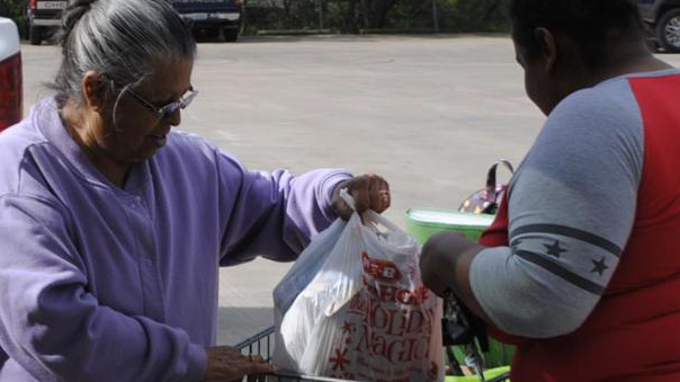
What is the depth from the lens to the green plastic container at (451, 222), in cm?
285.4
